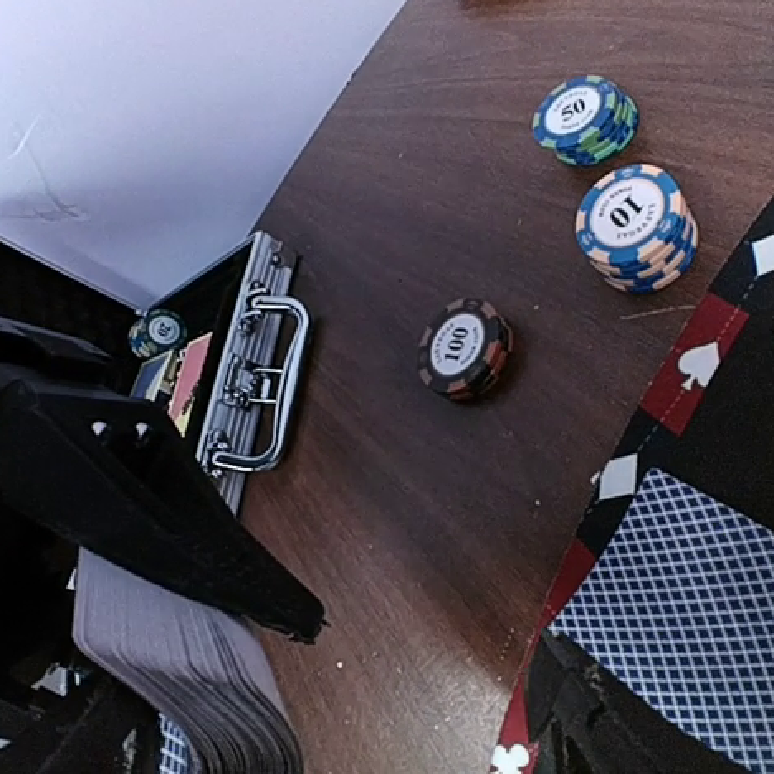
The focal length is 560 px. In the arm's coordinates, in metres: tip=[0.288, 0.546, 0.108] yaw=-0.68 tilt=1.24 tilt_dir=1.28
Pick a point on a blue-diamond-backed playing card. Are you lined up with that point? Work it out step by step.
Blue-diamond-backed playing card: pixel (720, 621)
Spot straight below the gripper: (565, 678)
Gap right in the image ≈ 0.048 m
Gap up in the image ≈ 0.004 m
Image right, in the arm's axes = (cos(yaw), sin(yaw)) = (cos(-0.68), sin(-0.68)) = (0.778, -0.629)
Image up, in the arm's axes = (-sin(yaw), cos(yaw)) = (0.629, 0.778)
Move = gap right × image right + gap up × image up = 0.048 × (0.778, -0.629) + 0.004 × (0.629, 0.778) = (0.040, -0.027) m
Target = tip + move = (0.288, 0.546) + (0.040, -0.027) = (0.328, 0.519) m
Distance to move = √(0.040² + (-0.027)²) = 0.048 m
Lined up (within 0.02 m)? 0.048 ≥ 0.02, so no
